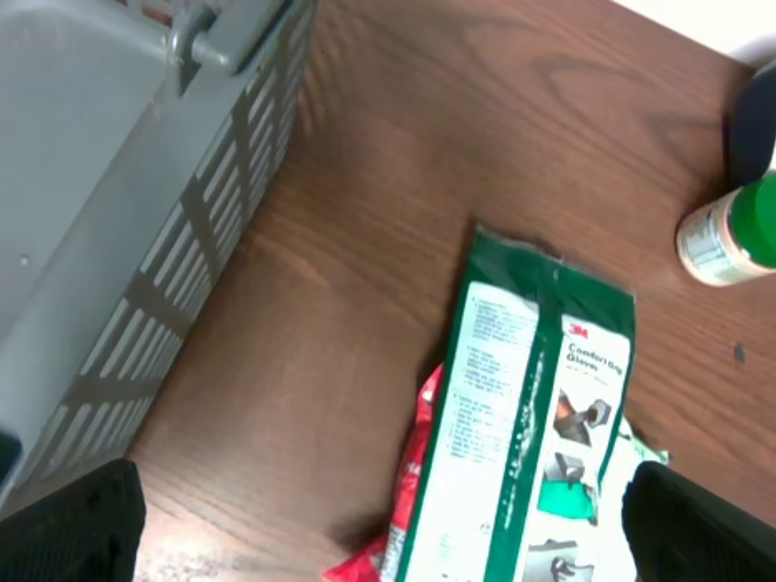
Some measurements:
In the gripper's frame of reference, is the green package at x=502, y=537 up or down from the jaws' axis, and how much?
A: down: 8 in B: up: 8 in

A

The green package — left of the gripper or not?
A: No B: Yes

A

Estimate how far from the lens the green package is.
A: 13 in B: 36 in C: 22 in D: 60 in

A

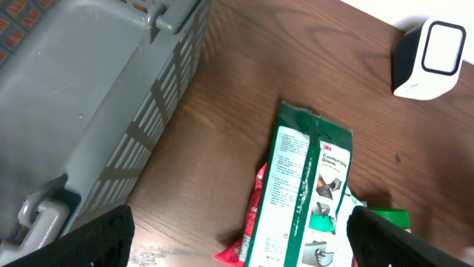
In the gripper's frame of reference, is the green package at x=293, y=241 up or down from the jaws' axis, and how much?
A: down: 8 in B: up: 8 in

A

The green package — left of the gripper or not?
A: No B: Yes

A

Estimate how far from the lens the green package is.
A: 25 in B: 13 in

B

